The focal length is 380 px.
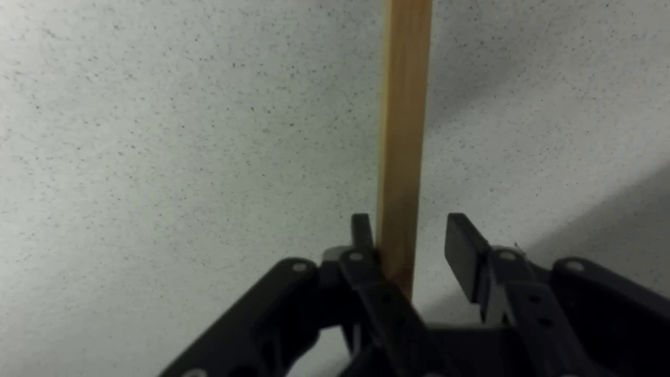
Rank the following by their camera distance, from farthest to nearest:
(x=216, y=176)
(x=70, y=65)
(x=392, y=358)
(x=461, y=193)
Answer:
1. (x=461, y=193)
2. (x=216, y=176)
3. (x=70, y=65)
4. (x=392, y=358)

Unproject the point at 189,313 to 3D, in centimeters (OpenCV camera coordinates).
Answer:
(-14.2, 12.0, 36.9)

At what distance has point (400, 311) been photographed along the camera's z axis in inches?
3.67

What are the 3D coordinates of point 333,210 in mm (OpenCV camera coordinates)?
(-3, 18, 323)

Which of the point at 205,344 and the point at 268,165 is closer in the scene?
the point at 205,344

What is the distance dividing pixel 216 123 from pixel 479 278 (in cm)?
19.2

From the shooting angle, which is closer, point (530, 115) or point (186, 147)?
point (186, 147)

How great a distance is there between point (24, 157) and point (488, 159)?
1.097 ft

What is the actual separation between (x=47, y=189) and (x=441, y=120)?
281 mm

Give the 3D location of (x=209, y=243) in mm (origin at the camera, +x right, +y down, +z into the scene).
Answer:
(-106, 45, 320)

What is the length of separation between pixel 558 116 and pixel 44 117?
36.0 cm

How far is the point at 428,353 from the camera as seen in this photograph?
0.077m

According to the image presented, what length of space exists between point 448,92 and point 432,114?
0.75 inches

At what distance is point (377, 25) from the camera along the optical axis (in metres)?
0.235

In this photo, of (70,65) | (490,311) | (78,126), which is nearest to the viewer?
(490,311)

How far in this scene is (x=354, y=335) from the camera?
0.112m

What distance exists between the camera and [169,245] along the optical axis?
1.025 ft

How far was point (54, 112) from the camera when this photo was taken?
0.231 m

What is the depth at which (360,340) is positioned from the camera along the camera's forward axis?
106mm

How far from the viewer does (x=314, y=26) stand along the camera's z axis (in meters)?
0.229

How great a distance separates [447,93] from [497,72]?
0.036 m

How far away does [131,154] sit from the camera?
0.845 feet

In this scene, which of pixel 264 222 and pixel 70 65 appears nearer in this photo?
pixel 70 65
